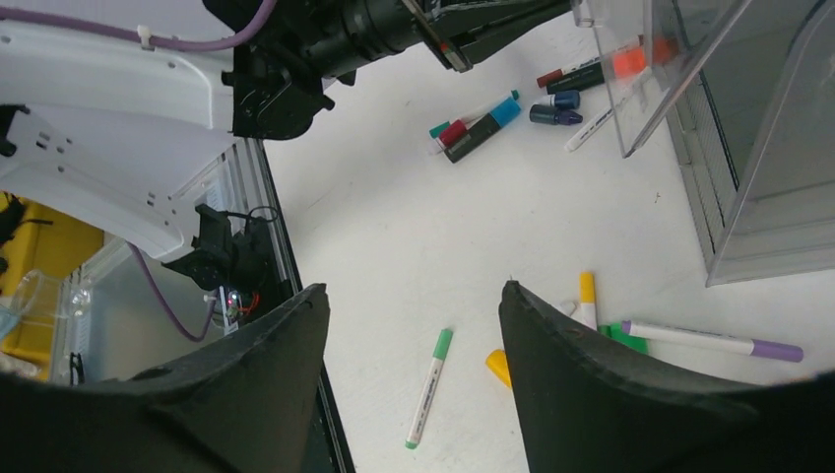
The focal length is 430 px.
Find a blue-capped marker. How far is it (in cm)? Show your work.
Location: (505, 112)
Opposite edges: (447, 157), (516, 103)
Span in pixels = sqrt((516 - 447)**2 + (157 - 103)**2) = 88 px
True span ~ 10.4 cm
Depth = focal length * true span / span in pixels = 430 * 10.4 / 88 = 50.8 cm
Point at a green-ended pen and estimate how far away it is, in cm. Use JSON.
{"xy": [442, 347], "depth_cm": 44.8}
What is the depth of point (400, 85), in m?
0.642
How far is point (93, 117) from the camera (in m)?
0.691
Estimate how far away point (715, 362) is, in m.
0.342
